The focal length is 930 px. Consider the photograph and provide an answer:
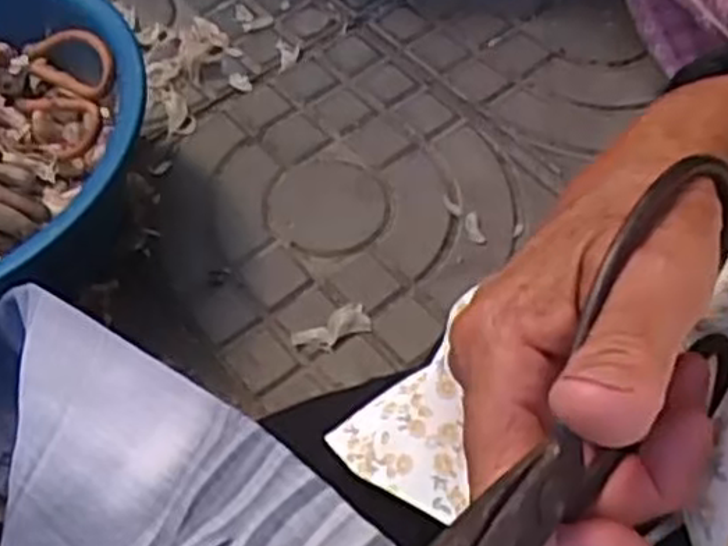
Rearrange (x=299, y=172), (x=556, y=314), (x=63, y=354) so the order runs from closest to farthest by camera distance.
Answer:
(x=556, y=314) < (x=63, y=354) < (x=299, y=172)

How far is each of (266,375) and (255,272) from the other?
0.085 m

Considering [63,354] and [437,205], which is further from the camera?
[437,205]

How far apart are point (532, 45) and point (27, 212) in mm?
442

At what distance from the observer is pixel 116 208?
28.05 inches

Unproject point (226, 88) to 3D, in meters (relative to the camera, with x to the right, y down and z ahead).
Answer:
(-0.120, -0.160, 0.793)

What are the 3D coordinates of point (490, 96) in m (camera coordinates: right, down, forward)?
(0.103, -0.146, 0.777)

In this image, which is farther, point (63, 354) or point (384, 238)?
point (384, 238)

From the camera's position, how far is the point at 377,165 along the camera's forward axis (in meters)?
0.743

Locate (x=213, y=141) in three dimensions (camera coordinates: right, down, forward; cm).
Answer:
(-12.6, -11.0, 76.2)

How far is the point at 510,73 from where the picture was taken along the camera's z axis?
0.785 meters

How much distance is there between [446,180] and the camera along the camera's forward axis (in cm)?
73.4

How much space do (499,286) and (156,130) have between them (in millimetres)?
581

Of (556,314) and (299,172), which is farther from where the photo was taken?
(299,172)

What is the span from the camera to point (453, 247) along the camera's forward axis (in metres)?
0.706

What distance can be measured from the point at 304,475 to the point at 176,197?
421 mm

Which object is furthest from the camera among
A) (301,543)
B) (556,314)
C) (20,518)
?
(20,518)

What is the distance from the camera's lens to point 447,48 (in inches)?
31.33

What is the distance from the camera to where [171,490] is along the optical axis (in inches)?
14.49

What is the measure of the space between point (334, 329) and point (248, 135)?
196 millimetres

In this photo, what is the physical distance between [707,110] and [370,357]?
16.24 inches

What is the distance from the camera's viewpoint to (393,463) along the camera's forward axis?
35.0 cm

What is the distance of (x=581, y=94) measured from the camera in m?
0.771
